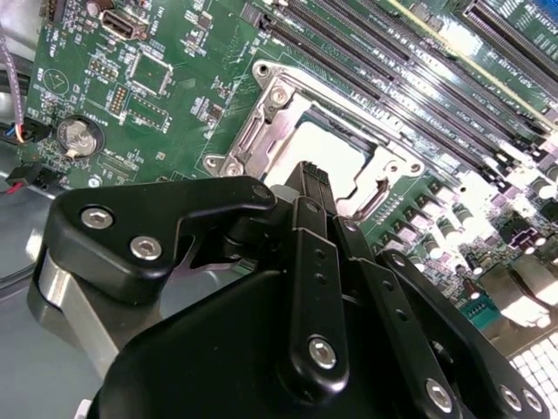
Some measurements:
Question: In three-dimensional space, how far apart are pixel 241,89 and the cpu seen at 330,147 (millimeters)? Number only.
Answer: 52

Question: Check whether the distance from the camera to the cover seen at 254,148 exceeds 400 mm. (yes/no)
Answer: No.

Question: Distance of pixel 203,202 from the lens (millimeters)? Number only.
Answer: 97

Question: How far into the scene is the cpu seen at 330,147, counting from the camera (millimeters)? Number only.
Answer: 171

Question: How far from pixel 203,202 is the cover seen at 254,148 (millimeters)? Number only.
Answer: 84

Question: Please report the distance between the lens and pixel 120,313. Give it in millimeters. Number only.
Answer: 70

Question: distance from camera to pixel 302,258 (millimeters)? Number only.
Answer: 88

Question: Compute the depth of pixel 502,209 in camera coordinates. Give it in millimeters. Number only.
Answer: 196

